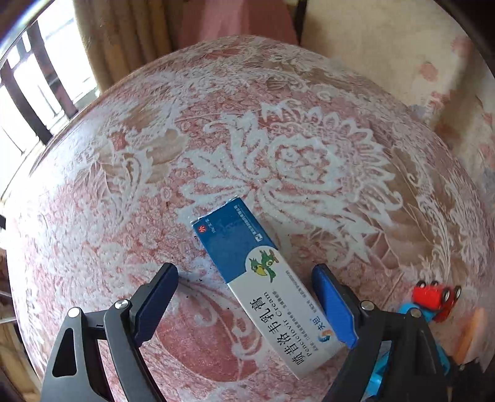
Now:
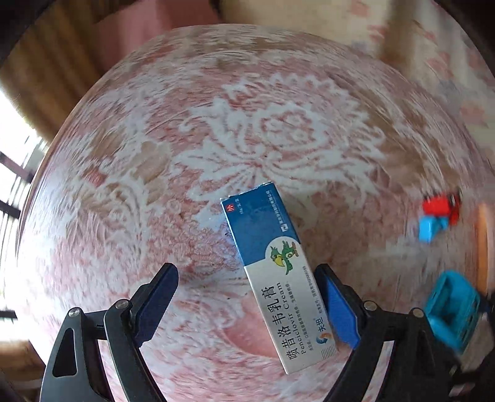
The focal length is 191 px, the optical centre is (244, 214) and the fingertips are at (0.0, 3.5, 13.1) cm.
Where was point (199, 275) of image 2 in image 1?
[157, 262]
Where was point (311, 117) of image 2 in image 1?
[331, 159]
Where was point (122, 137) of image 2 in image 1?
[155, 117]
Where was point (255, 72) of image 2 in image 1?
[298, 100]
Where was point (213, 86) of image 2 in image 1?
[253, 100]
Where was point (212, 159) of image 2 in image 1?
[216, 166]
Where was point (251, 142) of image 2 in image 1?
[259, 163]
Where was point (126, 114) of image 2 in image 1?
[169, 98]
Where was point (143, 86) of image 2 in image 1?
[194, 78]
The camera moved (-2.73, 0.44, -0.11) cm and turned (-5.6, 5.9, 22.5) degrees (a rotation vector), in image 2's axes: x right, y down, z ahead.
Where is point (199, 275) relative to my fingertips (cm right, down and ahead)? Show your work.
Same point in image 1: (157, 262)
Lens distortion: too large to triangulate
Estimated depth ≈ 11.6 cm
Right of the camera ≈ -2.9 cm
Down from the camera ≈ 3.9 cm
From the fingertips = (right, down, depth) - fingertips = (-2.9, 3.9, 11.6) - (0.0, 3.5, 13.1) = (-2.9, 0.4, -1.5) cm
Between the fingers? maybe
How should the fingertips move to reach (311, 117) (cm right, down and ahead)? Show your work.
Same point in image 1: (331, 159)
Lens distortion: too large to triangulate
Estimated depth ≈ 15.1 cm
Right of the camera ≈ 6.1 cm
Down from the camera ≈ -8.9 cm
From the fingertips = (right, down, depth) - fingertips = (6.1, -8.9, 15.1) - (0.0, 3.5, 13.1) = (6.1, -12.4, 2.0) cm
Between the fingers? no
